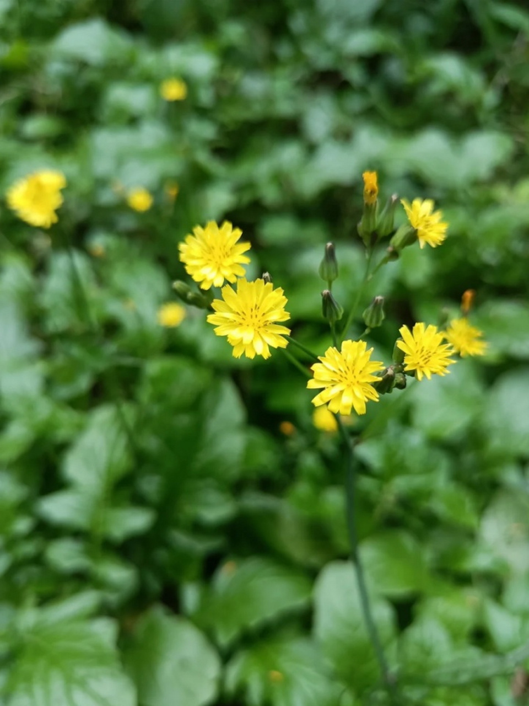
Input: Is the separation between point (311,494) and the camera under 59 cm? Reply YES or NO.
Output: YES
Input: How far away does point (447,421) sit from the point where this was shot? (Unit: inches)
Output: About 12.1 in from the camera.
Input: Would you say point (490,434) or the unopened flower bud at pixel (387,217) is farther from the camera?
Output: Point (490,434) is farther.
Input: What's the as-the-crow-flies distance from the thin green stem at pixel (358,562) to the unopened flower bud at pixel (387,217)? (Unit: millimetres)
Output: I'd say 81 mm.
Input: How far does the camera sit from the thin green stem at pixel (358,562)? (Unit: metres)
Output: The camera is 0.232 m from the thin green stem at pixel (358,562).
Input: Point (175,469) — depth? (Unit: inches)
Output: Around 12.0 in.
